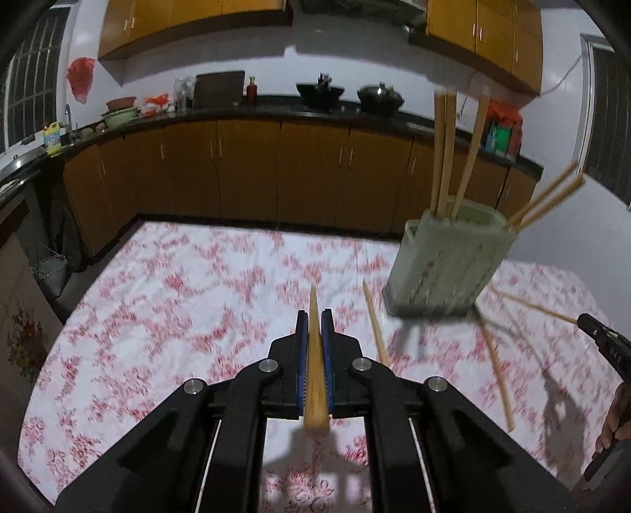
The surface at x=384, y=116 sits 52.9in from the camera.
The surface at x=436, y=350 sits 9.8in from the camera.
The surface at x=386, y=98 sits 47.8in from the camera.
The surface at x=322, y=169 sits 52.8in from the camera.
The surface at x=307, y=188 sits 55.7in from the camera.
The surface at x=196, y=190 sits 55.9in from the camera.
